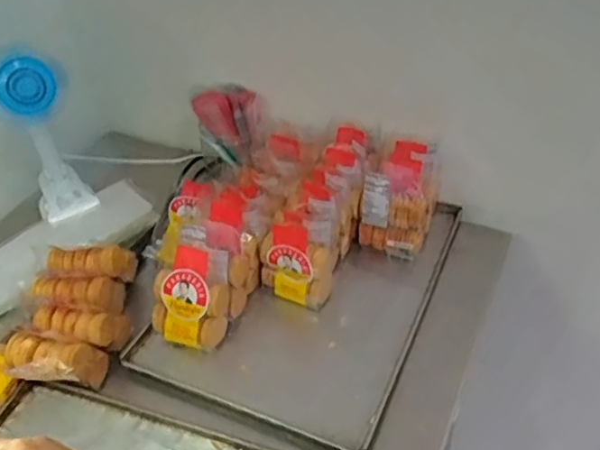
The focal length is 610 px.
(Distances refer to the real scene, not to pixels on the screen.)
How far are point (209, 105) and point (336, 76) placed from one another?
188 millimetres

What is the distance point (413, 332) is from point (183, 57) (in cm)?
60.7

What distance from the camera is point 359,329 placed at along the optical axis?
0.775 meters

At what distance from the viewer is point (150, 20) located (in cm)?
100.7

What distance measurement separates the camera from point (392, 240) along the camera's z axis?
0.836m

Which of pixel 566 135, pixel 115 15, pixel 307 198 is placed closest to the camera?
pixel 566 135

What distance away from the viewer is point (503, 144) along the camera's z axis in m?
0.734

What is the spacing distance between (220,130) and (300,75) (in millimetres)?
150

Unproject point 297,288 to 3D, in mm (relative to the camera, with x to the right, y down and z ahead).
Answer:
(-3, 81, 783)

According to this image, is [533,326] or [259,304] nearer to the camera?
[259,304]

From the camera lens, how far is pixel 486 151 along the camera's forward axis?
77.0cm

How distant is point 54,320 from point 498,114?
0.558 m

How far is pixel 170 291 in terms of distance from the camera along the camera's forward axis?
2.418ft

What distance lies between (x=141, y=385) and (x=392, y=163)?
422 millimetres

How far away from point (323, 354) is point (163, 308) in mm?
203

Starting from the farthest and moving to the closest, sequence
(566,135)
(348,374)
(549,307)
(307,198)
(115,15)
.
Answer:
1. (115,15)
2. (549,307)
3. (307,198)
4. (348,374)
5. (566,135)

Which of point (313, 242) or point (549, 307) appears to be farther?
point (549, 307)

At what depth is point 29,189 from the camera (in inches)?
37.68

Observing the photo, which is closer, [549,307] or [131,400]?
[131,400]

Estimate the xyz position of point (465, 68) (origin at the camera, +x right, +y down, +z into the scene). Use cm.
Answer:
(17.7, -16.8, 65.6)

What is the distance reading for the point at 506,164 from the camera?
76.4 cm

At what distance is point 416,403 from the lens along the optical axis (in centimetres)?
70.1

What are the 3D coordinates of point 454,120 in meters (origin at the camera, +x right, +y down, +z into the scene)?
(0.192, -0.130, 0.760)
